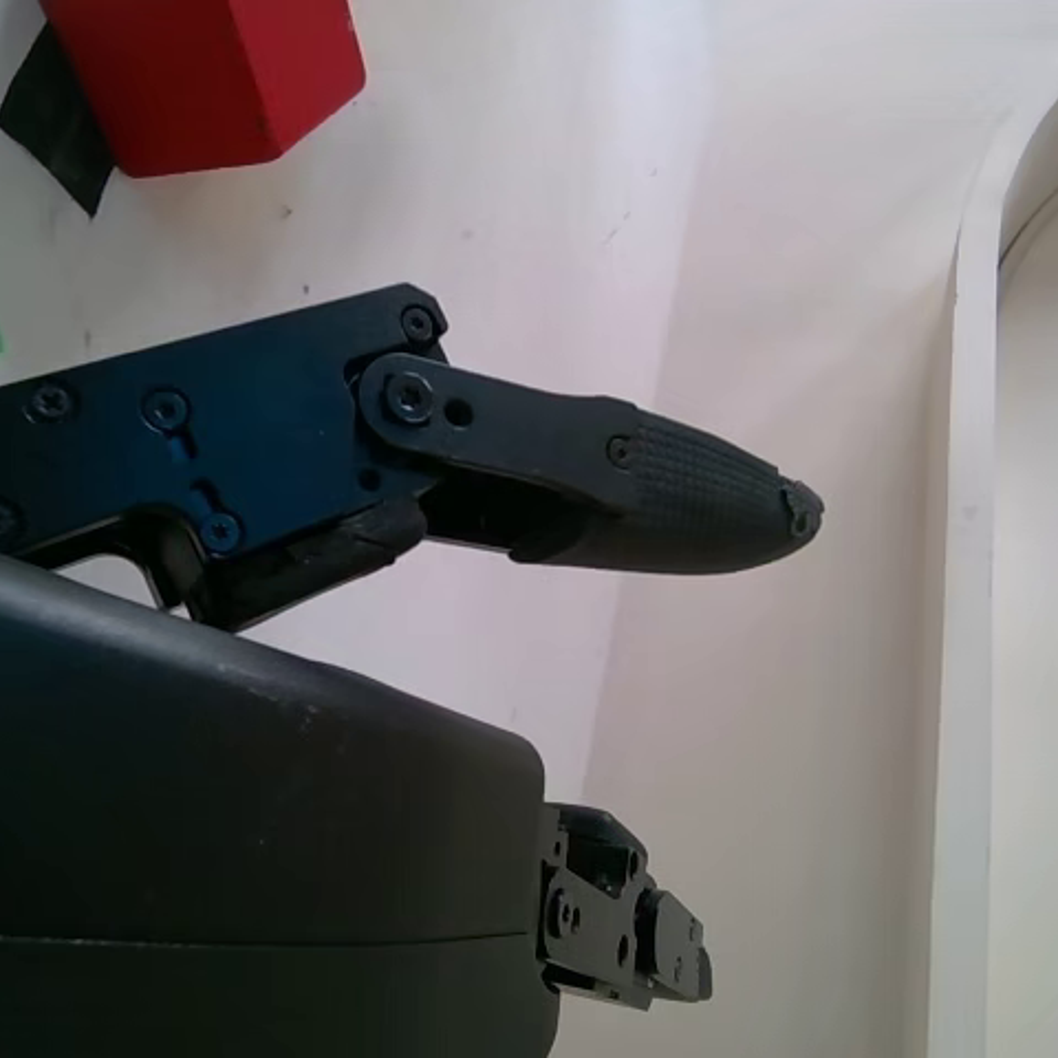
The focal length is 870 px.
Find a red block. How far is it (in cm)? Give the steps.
Location: (197, 82)
Edges: (84, 88), (360, 88)
Size in the image = 360 - 84 = 276 px
Physical size ~ 6.3 cm
Distance from the camera = focal length * physical size / size in the image = 870 * 6.3 / 276 = 19.9 cm
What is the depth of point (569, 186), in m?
0.513
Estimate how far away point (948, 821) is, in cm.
49.9
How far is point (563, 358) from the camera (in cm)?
53.1
